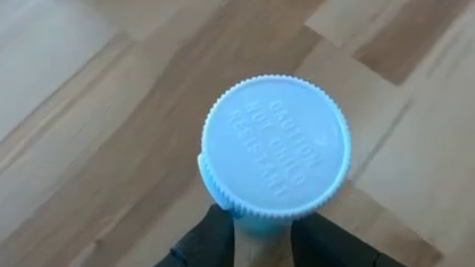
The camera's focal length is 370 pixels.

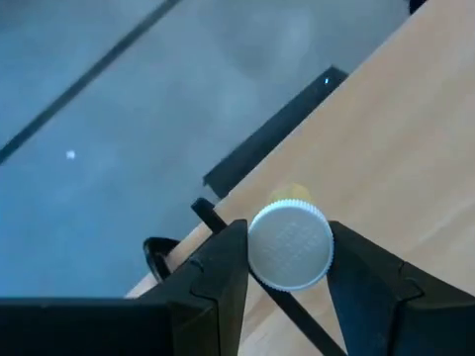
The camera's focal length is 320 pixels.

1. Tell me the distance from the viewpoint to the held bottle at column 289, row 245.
0.094m
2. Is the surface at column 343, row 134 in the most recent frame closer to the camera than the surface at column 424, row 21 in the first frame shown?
no
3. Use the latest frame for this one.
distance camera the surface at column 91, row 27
1.714m
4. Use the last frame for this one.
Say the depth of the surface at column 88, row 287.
1.343m
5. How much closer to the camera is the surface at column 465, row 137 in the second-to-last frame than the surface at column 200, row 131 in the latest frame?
1.260m
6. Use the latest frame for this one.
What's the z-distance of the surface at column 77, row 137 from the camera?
1.559m
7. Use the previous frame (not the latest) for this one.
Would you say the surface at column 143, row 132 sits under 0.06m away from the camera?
no
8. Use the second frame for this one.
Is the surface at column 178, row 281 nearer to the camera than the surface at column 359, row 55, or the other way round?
the surface at column 178, row 281
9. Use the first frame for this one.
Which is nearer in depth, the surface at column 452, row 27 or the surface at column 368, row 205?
the surface at column 368, row 205
